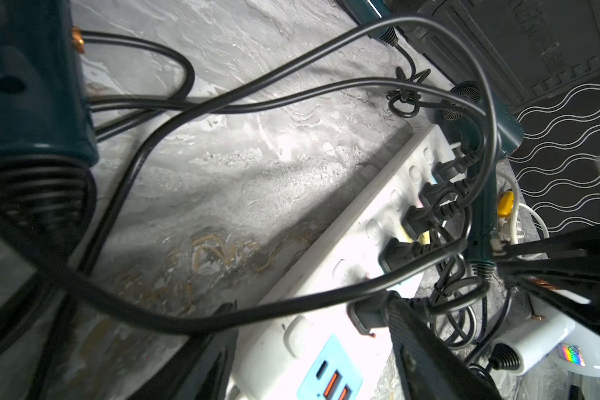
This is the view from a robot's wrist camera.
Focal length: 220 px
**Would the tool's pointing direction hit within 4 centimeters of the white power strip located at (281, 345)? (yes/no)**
yes

